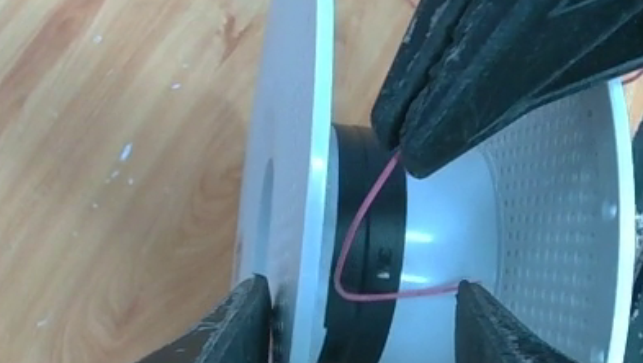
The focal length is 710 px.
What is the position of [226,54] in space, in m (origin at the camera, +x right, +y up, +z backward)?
(-0.044, 0.059, -0.339)

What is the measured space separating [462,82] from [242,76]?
22.6cm

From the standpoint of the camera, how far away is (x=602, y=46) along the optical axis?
0.457 feet

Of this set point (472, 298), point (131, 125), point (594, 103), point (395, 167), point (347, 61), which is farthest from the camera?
point (347, 61)

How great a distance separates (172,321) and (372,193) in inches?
6.62

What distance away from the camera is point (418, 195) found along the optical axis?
17.5 centimetres

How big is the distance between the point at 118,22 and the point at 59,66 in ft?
0.109

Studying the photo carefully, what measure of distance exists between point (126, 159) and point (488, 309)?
0.232 meters

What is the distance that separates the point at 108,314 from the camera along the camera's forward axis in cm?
30.3

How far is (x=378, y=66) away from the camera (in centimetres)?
35.2

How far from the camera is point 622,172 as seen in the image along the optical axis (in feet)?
0.472

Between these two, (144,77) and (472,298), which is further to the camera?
(144,77)

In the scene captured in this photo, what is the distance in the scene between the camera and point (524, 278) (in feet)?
0.547

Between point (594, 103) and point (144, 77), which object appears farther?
point (144, 77)

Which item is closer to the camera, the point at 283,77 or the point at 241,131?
the point at 283,77

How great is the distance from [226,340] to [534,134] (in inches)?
4.01

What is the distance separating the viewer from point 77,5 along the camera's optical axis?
0.331 meters

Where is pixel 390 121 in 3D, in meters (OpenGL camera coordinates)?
(0.013, 0.011, -0.134)

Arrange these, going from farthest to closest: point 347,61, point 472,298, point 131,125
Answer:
point 347,61, point 131,125, point 472,298

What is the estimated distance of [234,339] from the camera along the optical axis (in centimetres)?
10.8

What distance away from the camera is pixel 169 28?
0.337 meters

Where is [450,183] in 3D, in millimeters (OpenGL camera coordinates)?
(33, -1, -180)

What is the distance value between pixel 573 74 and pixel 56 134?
24.2 cm
